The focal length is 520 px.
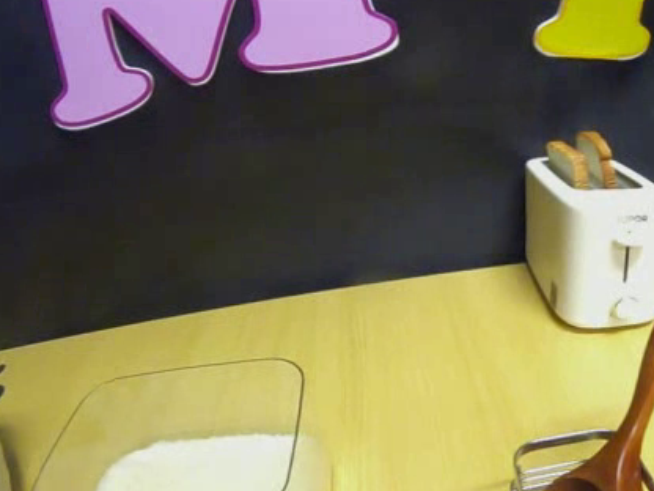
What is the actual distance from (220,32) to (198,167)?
0.588 feet

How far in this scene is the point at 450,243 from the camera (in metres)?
0.655

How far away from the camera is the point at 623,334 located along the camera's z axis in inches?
18.59

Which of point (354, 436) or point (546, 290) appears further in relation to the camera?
point (546, 290)

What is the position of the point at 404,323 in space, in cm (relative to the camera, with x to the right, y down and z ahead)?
(9.3, 10.5, 58.7)

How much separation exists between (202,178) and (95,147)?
135 mm

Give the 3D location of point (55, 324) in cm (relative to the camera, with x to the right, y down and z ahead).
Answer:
(-42.1, 11.2, 68.5)

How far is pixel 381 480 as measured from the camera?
0.360 meters

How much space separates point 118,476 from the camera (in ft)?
1.190

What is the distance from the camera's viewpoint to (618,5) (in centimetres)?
44.2

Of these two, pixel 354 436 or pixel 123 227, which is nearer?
pixel 354 436

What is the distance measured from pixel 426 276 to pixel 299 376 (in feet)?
1.207

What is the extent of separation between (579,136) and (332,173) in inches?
12.03

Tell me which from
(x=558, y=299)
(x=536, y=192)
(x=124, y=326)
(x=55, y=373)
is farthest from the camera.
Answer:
(x=124, y=326)

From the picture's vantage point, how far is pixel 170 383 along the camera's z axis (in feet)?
1.282

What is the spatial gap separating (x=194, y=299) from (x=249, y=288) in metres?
0.082

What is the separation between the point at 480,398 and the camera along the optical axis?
431 millimetres

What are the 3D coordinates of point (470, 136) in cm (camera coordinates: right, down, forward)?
(16.1, -15.1, 56.1)

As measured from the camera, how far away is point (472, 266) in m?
0.678

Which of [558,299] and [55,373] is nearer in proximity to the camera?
[558,299]

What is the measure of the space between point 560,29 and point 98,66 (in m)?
0.482

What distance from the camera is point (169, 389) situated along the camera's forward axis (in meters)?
0.393

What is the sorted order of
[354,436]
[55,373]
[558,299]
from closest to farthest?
[354,436] → [558,299] → [55,373]
